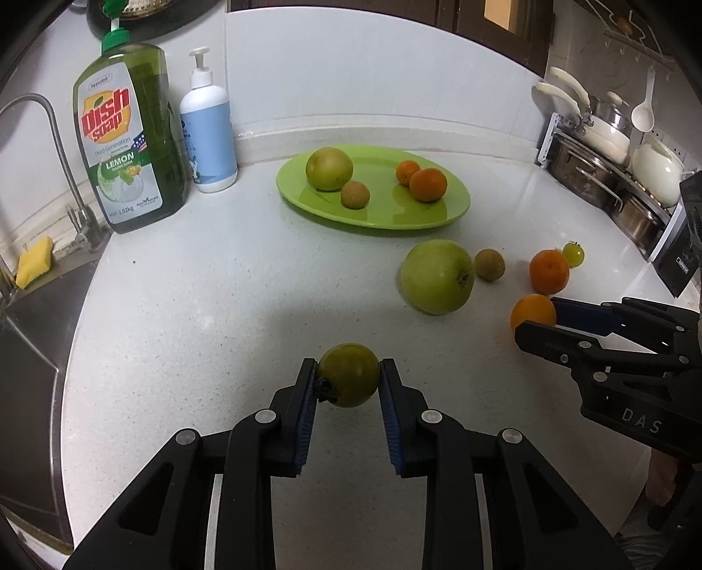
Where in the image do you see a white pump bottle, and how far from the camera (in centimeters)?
(208, 131), 22.8 centimeters

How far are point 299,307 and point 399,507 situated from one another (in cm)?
13.8

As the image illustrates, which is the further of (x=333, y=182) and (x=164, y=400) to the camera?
(x=333, y=182)

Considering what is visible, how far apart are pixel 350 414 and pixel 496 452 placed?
0.284ft

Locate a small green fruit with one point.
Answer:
[349, 377]

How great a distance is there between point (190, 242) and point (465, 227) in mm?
280

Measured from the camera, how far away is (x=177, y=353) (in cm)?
15.0

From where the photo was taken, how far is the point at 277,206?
0.266 m

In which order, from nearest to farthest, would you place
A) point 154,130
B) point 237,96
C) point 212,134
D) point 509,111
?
point 154,130 → point 212,134 → point 237,96 → point 509,111

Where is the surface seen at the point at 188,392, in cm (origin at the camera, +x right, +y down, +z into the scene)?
(-9.4, 5.6, 13.3)

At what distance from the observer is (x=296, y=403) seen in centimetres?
8.5

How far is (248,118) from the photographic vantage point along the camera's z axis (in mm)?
308

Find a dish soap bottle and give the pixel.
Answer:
[127, 144]

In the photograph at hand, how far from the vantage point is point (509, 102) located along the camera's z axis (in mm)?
397

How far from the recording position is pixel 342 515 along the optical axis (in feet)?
0.324

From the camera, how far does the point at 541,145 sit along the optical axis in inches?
20.05

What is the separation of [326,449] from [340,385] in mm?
47

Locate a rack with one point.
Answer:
[614, 166]

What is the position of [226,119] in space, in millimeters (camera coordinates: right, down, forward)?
(-138, -202, 235)

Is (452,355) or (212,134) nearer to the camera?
(452,355)

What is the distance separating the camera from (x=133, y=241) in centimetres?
22.6
